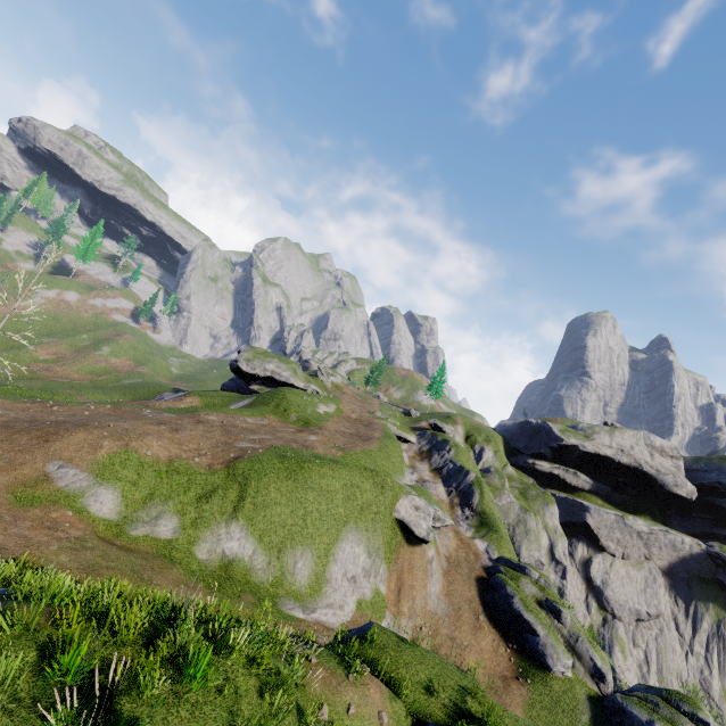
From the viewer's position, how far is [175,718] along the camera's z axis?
259 inches

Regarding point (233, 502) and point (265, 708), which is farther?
point (233, 502)

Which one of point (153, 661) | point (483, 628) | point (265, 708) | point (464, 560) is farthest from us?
point (464, 560)

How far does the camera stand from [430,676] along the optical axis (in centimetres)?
1262

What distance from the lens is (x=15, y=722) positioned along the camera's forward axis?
5.59 meters

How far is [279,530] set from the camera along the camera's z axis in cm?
2049

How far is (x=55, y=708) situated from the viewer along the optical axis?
593 centimetres

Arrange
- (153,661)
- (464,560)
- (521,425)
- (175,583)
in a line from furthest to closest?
1. (521,425)
2. (464,560)
3. (175,583)
4. (153,661)

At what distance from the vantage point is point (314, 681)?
33.1ft

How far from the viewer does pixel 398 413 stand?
65099 millimetres

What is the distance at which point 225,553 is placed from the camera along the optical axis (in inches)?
733

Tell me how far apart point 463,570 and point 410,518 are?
760 centimetres

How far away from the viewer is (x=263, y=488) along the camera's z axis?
21.5m

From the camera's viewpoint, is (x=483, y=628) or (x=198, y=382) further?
(x=198, y=382)

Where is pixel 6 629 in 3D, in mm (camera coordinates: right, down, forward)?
(-6646, 4990, 6764)

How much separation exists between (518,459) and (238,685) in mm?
58192

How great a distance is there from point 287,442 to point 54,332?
71708mm

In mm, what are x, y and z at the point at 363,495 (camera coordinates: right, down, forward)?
(30, 8960, 24379)

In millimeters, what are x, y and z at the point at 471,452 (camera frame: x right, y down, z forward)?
(16964, 14133, 56869)

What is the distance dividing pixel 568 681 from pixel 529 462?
38.6m

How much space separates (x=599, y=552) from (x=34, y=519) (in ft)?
202

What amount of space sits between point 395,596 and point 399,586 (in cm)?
64

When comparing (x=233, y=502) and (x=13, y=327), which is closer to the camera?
(x=233, y=502)
